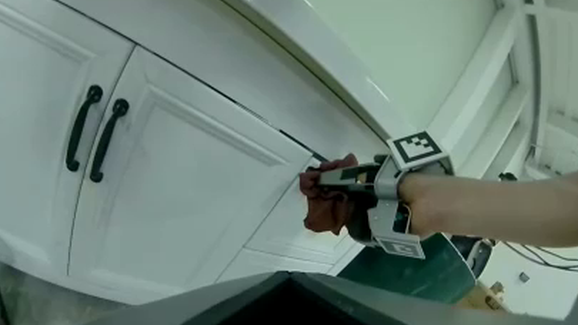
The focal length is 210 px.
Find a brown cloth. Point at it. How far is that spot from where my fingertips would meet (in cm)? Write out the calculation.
Where the fingertips would meet: at (297, 269), depth ≈ 11.0 cm
Brown cloth: at (331, 208), depth ≈ 31.3 cm
Ahead = object depth − fingertip depth = 31.3 − 11.0 = 20.3 cm
Right of the fingertips ≈ 6.5 cm
Down from the fingertips ≈ 0.4 cm
Total distance = √(ahead² + right² + down²) = √(20.3² + 6.5² + 0.4²) = 21.3 cm
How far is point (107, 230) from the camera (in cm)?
28.2
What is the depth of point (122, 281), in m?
0.34
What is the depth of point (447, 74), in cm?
119.1
